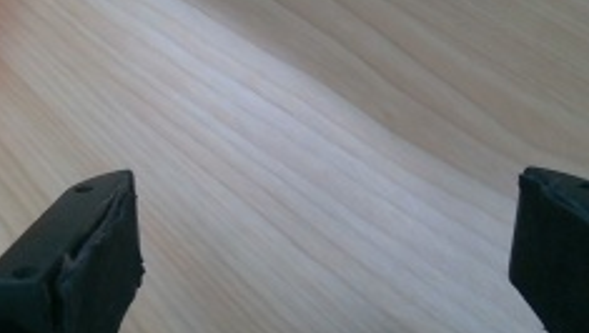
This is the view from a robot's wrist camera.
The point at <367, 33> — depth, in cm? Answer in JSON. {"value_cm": 17.6}
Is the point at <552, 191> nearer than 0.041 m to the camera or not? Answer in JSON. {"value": false}
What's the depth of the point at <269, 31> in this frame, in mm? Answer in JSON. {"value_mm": 176}
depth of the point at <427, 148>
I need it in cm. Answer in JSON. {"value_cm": 15.6}
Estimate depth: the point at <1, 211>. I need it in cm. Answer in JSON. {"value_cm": 14.4}
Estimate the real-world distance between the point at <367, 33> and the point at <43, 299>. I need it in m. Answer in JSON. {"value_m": 0.138}
